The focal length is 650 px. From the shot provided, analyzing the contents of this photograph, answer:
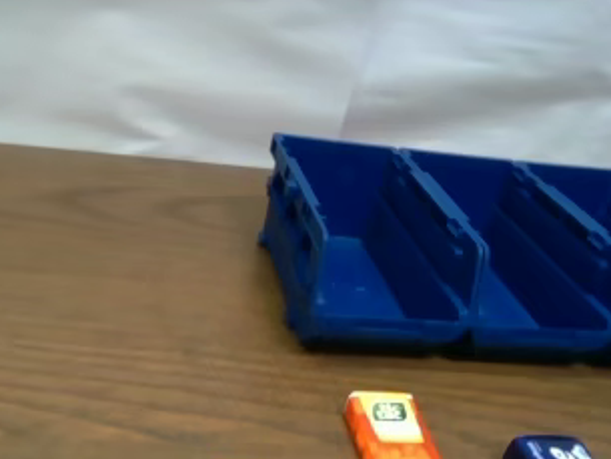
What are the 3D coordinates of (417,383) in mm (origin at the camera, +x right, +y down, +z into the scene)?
(66, 93, 404)

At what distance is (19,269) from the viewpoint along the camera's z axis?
0.409 meters

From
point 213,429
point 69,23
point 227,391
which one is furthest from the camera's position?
point 69,23

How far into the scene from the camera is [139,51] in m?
0.559

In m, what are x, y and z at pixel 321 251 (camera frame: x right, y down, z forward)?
(0.008, 0.013, 0.383)

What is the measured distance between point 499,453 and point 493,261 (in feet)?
0.681

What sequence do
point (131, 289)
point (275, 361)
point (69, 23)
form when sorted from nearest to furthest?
point (275, 361), point (131, 289), point (69, 23)

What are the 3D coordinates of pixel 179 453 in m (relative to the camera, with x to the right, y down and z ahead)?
(-0.062, 0.110, 0.309)

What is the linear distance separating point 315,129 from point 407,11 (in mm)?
128

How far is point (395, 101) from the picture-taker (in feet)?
2.089

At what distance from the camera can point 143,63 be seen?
56.5 cm

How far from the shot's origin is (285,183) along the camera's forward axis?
0.443 meters

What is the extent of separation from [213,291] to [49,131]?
26.0 centimetres

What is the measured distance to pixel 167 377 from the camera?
355 millimetres

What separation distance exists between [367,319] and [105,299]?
164 mm

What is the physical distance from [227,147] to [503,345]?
12.54 inches

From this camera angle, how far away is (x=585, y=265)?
1.498 feet

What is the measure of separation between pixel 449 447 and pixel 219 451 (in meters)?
0.128

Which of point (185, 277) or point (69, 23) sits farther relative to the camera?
point (69, 23)

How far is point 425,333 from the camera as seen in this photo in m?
0.403

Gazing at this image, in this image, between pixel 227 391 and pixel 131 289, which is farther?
pixel 131 289

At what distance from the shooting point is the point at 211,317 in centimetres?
41.3

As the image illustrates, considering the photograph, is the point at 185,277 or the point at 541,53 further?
the point at 541,53
